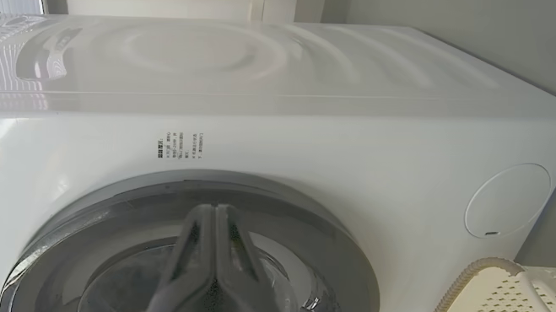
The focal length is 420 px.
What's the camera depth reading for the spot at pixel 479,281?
Around 50 cm.
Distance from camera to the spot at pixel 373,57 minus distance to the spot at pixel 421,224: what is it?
Around 8 cm.
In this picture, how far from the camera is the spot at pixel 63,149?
Around 37 cm.
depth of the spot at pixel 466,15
Around 67 cm.
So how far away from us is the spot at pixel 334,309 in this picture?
Around 51 cm.
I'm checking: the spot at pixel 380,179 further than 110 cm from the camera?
No.
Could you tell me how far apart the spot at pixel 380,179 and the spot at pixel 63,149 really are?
Around 32 cm.
